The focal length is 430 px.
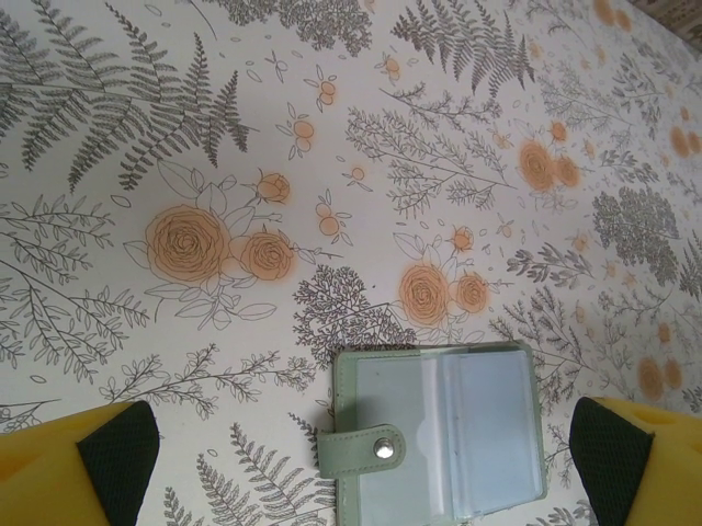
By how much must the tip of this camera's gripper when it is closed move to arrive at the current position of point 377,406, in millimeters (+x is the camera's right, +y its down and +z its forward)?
(11, 45, 146)

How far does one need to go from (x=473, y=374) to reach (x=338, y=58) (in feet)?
0.736

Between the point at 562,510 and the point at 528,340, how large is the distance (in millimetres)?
121

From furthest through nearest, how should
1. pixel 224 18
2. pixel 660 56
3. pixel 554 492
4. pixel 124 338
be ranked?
pixel 660 56, pixel 554 492, pixel 224 18, pixel 124 338

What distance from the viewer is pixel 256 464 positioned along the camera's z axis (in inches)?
8.21

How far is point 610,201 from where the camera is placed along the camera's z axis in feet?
1.345

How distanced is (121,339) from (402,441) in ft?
0.474

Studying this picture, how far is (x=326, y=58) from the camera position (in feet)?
0.911

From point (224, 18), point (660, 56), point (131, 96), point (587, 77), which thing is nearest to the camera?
point (131, 96)

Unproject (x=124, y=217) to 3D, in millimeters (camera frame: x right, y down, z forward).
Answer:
(-109, -22, 202)

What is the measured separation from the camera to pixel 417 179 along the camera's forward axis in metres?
0.295

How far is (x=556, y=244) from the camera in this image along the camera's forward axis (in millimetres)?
356

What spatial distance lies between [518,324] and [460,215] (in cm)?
9.2

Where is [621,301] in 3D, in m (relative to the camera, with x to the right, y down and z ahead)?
(0.243, 0.035, 0.386)

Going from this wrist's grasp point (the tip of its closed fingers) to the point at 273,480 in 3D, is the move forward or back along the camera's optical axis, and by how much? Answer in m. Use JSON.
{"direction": "forward", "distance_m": 0.117}

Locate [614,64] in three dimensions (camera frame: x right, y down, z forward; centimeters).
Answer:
(28.9, -22.2, 46.9)

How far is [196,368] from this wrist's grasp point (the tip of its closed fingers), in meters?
0.136

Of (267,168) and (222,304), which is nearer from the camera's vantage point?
(222,304)

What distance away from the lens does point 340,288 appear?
0.250 m

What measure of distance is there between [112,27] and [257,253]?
0.447ft

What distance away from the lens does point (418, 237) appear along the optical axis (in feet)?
0.937

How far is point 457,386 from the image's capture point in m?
0.266

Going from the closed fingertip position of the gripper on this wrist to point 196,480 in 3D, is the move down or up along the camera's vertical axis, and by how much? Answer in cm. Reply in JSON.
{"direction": "down", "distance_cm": 6.5}

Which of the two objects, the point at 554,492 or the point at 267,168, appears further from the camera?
the point at 554,492

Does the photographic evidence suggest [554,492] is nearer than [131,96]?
No

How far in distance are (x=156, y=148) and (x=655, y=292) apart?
0.454m

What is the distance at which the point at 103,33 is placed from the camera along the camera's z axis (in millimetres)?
214
